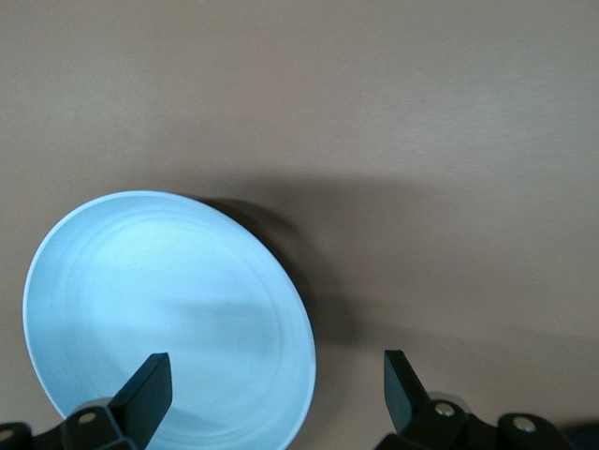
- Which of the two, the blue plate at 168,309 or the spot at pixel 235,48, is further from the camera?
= blue plate at 168,309
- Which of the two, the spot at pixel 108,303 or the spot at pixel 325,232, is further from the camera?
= spot at pixel 108,303
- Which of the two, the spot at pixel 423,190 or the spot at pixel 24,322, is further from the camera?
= spot at pixel 24,322
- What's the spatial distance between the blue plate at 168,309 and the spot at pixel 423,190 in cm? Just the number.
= 18.5
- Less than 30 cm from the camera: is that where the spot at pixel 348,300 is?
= Yes.
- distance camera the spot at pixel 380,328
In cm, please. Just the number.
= 22.1
